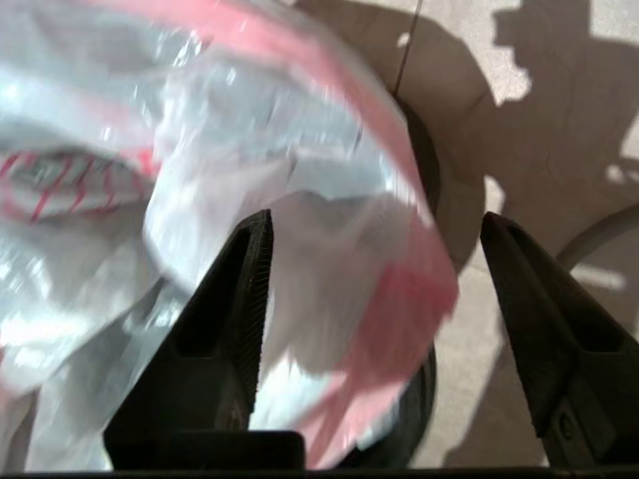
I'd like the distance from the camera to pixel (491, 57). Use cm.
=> 34.7cm
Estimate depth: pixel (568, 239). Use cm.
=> 36.7cm
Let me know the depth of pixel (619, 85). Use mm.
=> 311mm
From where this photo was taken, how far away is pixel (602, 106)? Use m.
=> 0.322m
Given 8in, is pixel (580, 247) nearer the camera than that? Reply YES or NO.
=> NO
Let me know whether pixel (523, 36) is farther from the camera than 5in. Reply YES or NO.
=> YES
